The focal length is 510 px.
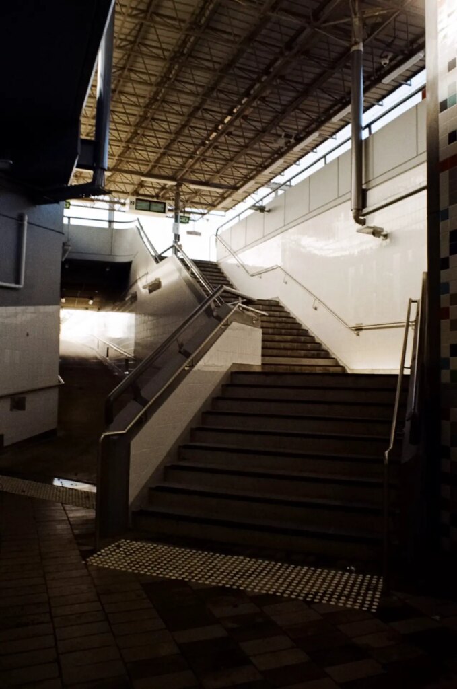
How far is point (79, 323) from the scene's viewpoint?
21.4 meters

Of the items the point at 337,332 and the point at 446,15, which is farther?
the point at 337,332

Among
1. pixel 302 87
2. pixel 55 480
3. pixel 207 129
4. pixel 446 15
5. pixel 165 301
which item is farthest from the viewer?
pixel 207 129

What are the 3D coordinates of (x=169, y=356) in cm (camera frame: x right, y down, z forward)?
(-84, 18, 725)

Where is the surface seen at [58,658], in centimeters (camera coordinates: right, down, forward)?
(-80, 148, 242)

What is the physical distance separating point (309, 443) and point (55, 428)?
5288 millimetres

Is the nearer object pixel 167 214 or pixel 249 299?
pixel 249 299

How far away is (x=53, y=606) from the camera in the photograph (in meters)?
2.97

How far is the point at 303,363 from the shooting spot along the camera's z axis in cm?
873

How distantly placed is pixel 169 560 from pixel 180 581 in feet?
1.25

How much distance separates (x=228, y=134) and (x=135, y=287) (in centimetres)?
647

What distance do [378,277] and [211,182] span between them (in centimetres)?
1437

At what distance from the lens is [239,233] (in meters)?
14.4

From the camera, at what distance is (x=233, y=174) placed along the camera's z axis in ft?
68.1

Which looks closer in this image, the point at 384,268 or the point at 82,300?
the point at 384,268

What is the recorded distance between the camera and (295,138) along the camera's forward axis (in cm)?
1714

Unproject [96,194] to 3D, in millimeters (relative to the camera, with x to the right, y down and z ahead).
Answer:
(-2133, -2432, 8281)

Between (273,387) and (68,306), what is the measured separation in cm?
2039

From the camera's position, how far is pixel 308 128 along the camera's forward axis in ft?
54.2

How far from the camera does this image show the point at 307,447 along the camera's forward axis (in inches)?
196

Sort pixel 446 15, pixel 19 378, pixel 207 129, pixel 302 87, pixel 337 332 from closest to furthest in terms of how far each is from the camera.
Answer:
pixel 446 15
pixel 19 378
pixel 337 332
pixel 302 87
pixel 207 129

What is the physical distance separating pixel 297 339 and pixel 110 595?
7064mm

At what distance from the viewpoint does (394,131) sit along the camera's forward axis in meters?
8.33
